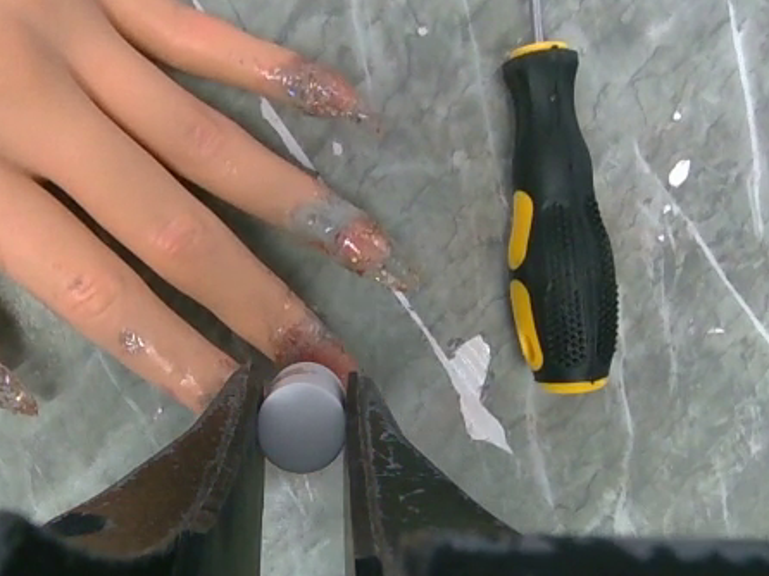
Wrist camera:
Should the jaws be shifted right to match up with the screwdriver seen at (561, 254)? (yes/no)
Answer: Yes.
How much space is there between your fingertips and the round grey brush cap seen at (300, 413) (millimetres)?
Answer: 24 mm.
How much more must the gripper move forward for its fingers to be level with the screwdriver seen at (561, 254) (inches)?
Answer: 1.5 in.
